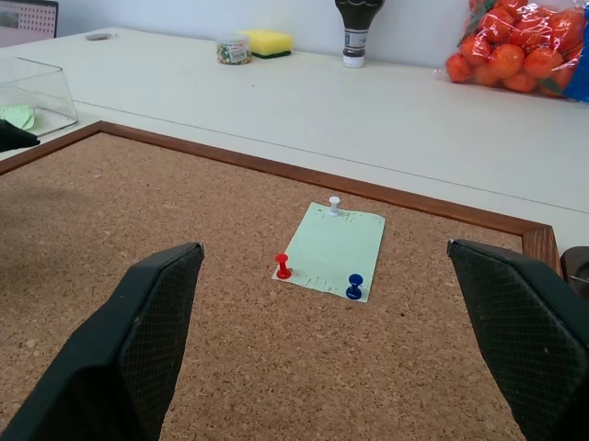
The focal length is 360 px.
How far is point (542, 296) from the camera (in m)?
0.066
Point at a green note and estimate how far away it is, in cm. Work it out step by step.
Pixel: (337, 249)
Opposite edges: (294, 235), (377, 257)
Span in the image = sqrt((377 - 294)^2 + (257 - 235)^2) = 86 px
Actual span: about 5.0 cm
Depth = focal length * actual span / span in the image = 360 * 5.0 / 86 = 20.9 cm
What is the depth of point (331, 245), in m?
0.211
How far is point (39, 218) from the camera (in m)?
0.231
